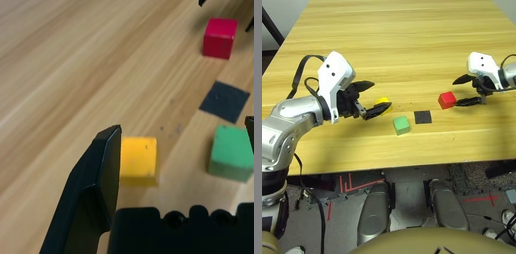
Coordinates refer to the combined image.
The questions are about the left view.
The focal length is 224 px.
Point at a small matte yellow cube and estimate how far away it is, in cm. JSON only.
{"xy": [138, 157], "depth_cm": 21.4}
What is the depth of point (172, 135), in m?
0.268
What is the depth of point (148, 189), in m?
0.234
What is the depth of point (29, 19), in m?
0.439
